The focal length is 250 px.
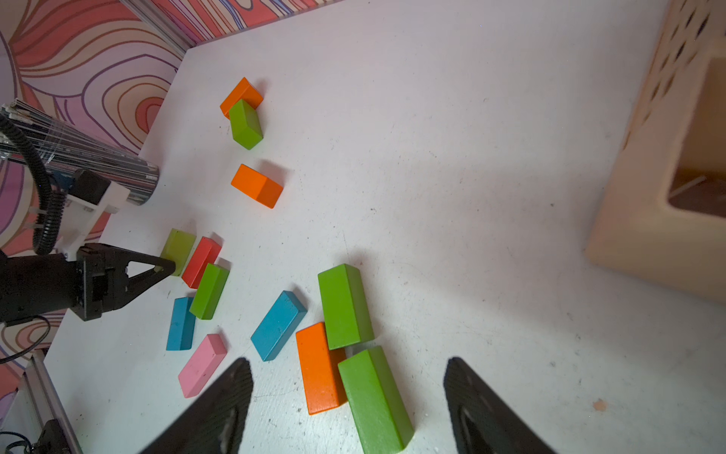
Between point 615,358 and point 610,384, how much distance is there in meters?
0.014

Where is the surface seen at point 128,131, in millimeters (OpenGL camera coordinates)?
(-520, 208, -594)

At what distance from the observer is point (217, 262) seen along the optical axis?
0.344 meters

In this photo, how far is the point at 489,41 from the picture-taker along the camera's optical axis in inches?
9.91

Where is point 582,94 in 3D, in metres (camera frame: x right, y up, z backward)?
(0.183, 0.097, -0.200)

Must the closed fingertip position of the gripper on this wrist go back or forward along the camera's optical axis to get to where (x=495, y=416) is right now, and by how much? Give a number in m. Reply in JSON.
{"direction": "back", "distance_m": 0.030}

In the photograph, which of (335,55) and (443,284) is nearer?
(443,284)

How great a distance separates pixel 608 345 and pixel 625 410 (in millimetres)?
31

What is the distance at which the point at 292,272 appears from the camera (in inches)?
11.06

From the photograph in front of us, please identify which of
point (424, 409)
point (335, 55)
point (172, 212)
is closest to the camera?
point (424, 409)

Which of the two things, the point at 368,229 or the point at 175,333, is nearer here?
the point at 368,229

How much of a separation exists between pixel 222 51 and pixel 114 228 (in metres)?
0.409

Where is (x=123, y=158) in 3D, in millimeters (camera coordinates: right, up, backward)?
(-405, 113, -452)

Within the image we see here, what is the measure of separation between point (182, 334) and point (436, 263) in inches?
12.40

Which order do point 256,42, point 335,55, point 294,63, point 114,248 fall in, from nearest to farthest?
point 114,248 → point 335,55 → point 294,63 → point 256,42

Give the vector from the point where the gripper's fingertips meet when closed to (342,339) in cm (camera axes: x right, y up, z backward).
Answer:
(-0.7, -3.3, -10.6)

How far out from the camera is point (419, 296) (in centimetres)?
21.3

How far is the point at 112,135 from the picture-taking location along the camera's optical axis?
0.573 m

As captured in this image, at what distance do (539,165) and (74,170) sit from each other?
2.018ft

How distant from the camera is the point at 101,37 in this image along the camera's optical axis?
533mm

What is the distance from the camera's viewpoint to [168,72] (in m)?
0.637

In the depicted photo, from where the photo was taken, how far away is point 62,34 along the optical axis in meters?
0.491

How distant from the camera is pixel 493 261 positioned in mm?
195

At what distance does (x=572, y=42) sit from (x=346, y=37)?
0.857 feet

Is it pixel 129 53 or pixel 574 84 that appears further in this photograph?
pixel 129 53

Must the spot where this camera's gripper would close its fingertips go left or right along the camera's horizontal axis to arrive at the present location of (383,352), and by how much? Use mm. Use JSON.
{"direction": "right", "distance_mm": 26}

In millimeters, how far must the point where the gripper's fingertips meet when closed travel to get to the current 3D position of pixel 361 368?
105
